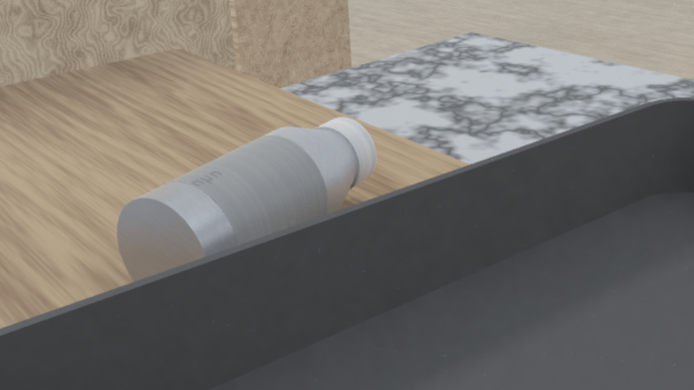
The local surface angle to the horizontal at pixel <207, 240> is 64°.
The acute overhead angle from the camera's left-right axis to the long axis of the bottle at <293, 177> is 55°.
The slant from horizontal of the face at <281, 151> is 23°.
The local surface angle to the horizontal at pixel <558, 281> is 0°.
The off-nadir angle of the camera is 66°.
